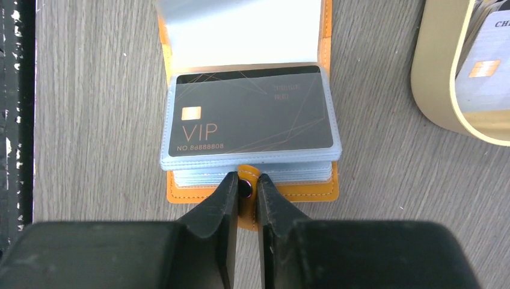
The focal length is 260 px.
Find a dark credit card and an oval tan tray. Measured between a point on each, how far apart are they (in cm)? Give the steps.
Dark credit card: pixel (246, 111), depth ≈ 14.3 cm
Oval tan tray: pixel (447, 14), depth ≈ 12.7 cm
Difference across the image ≈ 10.9 cm
Depth difference = 14.3 − 12.7 = 1.6 cm
Straight-line distance = √(difference across the image² + depth difference²) = √(10.9² + 1.6²) = 11.0 cm
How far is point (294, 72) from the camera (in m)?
0.152
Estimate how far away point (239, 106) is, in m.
0.145
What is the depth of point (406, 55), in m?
0.161
